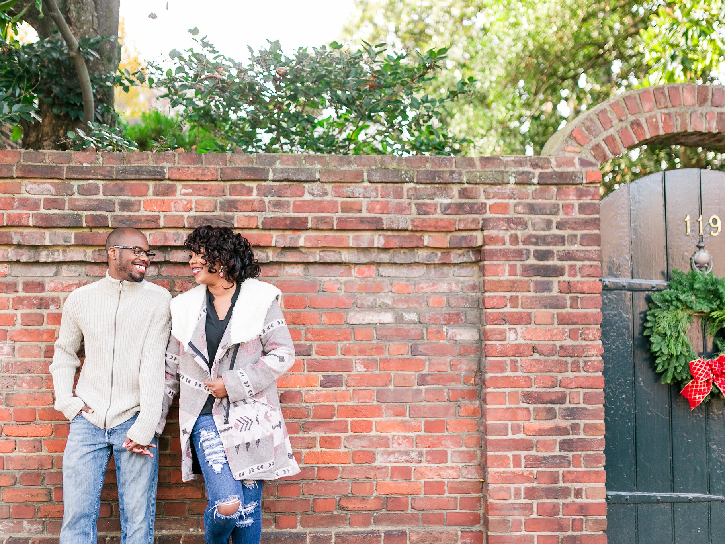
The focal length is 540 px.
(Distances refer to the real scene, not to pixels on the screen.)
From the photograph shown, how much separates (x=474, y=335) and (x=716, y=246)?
1640 mm

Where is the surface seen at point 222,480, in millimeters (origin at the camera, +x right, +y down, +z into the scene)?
(-658, 978, 2516)

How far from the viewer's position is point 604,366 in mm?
3291

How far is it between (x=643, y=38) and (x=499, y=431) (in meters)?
5.79

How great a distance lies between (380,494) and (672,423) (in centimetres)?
181

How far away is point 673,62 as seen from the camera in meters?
4.75

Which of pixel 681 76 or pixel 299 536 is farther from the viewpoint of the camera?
pixel 681 76

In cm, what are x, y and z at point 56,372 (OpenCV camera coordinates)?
(-155, 51, 271)

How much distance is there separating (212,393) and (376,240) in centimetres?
122

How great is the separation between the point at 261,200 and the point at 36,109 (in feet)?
6.10

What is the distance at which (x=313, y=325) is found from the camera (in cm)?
307

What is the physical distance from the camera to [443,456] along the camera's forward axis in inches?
121

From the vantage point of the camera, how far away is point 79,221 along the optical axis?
9.65 feet

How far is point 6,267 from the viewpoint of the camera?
2975 millimetres

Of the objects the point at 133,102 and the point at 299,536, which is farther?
the point at 133,102

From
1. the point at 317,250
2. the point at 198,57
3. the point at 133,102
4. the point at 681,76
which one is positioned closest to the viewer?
the point at 317,250

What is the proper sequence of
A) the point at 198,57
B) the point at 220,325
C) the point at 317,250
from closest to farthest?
the point at 220,325 < the point at 317,250 < the point at 198,57

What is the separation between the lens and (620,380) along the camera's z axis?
10.7 feet

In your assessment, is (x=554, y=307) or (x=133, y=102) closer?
(x=554, y=307)

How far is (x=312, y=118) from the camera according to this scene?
14.6 ft

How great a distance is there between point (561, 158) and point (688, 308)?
119 cm

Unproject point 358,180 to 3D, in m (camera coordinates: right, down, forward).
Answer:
(-0.02, -0.52, 3.06)

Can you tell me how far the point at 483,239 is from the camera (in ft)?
10.0
